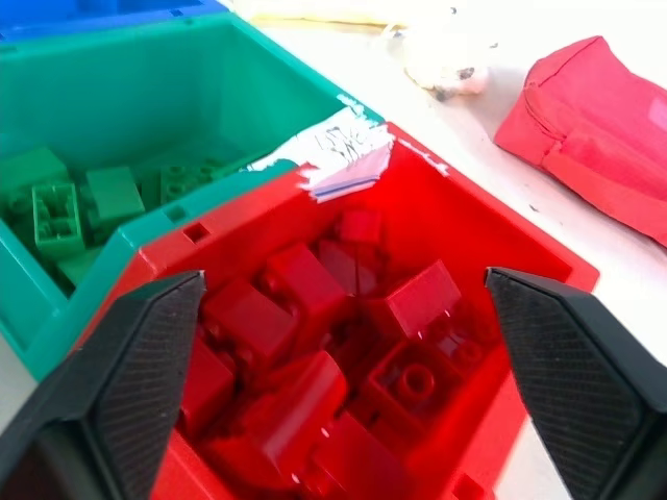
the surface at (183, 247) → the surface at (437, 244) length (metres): 0.131
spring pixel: no spring visible
